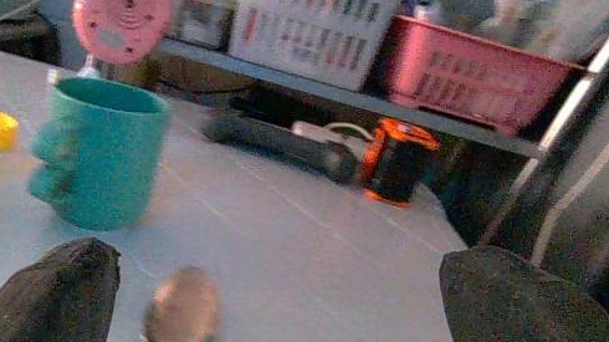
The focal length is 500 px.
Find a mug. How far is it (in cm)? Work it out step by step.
Position in the image: (100, 144)
Endpoints: (36, 139), (155, 169)
Size in the image = sqrt((155 - 36)**2 + (169 - 139)**2) = 123 px
Real size ~ 8.1 cm
Distance = focal length * real size / size in the image = 500 * 8.1 / 123 = 32.9 cm
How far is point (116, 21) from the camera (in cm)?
70.8
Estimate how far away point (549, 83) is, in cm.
74.7
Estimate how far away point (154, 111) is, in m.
0.362
